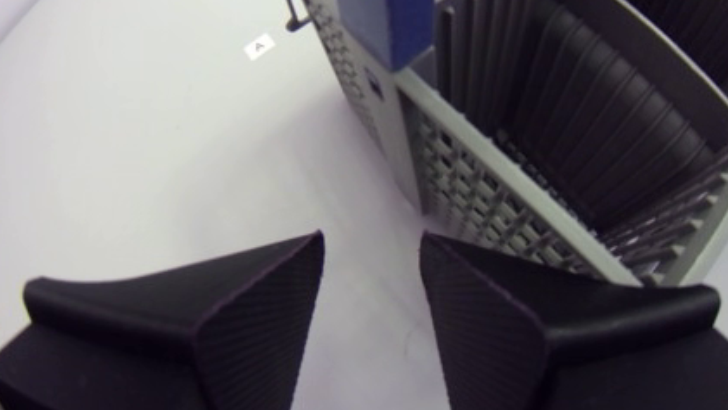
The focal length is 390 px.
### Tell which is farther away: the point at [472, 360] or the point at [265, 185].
The point at [265, 185].

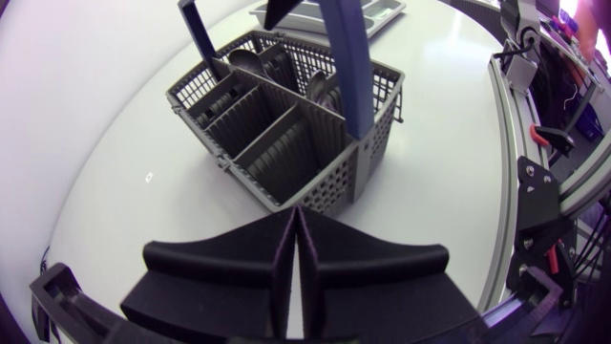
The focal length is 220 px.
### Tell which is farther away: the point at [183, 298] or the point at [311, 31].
The point at [311, 31].

